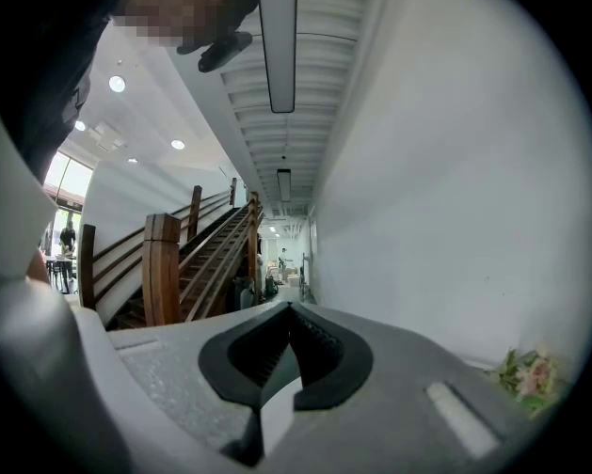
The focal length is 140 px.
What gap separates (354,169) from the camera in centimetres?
104.2

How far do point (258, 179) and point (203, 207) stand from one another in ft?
5.838

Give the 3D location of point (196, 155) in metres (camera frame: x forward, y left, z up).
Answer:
(2.762, 2.496, 2.058)

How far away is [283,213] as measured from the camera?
150.46 inches

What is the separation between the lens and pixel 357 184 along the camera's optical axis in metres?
1.025

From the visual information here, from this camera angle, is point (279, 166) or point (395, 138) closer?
point (395, 138)

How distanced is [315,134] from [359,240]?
1.452m

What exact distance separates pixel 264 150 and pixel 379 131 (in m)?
1.690

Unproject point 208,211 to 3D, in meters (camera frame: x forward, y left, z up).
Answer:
(3.540, 2.473, 0.731)

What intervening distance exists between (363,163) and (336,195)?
67.0 cm

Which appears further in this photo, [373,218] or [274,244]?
[274,244]

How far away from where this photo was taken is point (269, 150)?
1.855 m

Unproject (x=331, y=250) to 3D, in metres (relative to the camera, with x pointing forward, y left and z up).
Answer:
(1.828, -0.471, -0.180)

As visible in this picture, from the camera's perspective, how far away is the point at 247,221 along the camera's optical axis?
265.0 cm

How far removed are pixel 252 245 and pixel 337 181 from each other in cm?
194.4

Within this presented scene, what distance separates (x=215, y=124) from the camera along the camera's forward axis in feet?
3.527

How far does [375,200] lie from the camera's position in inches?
31.40

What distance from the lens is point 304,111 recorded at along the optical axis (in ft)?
3.990

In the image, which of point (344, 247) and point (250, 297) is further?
point (250, 297)

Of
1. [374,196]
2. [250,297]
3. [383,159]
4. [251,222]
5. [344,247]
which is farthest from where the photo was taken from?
[251,222]

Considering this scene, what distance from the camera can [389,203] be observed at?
2.172 feet

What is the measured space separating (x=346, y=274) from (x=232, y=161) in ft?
6.690

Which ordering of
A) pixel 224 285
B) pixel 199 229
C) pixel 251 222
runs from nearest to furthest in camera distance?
pixel 224 285
pixel 251 222
pixel 199 229
